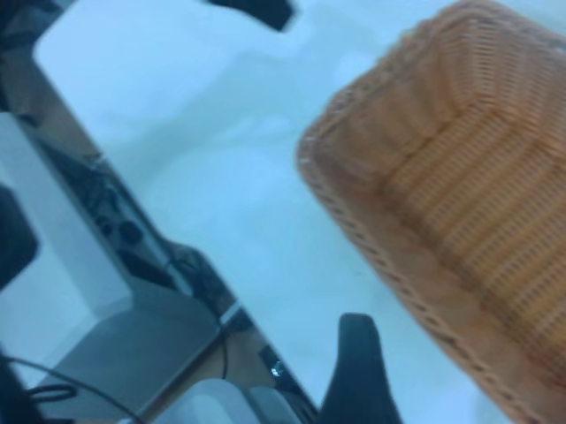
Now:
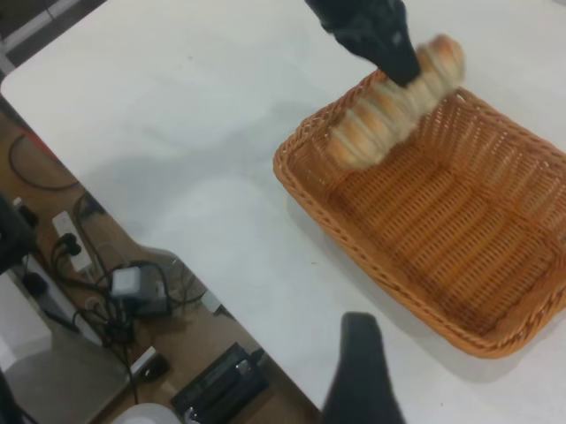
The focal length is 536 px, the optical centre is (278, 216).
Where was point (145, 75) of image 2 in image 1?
[178, 30]
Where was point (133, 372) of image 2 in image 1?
[223, 323]
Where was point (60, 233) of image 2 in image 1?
hidden
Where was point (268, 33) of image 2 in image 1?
out of view
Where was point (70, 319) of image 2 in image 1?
[163, 267]
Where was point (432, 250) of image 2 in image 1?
[517, 267]
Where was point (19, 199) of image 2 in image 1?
hidden
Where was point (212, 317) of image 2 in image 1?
hidden
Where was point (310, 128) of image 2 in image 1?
[345, 104]
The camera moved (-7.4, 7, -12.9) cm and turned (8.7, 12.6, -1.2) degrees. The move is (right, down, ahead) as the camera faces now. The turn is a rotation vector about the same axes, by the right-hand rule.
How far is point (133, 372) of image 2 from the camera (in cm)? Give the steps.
Match in image 1: (223, 323)
Lens distortion: small
Corrected for the turn = (223, 323) rotated by (-8.7, -12.6, 1.2) degrees = (90, 417)
Shift in y = 417 - 372 = 45 px
Pixels from centre = 417 - 216 = 201 px
Depth = (focal length * move down - pixels from centre * move ahead) / shift = (536 * 7 - 201 * (-12.9)) / 45 = (3752 - (-2592.9)) / 45 = 6344.9 / 45 = 141.0 cm
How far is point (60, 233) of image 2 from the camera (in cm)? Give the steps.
Match in image 1: hidden, so can't triangulate
Depth ≈ 177.5 cm
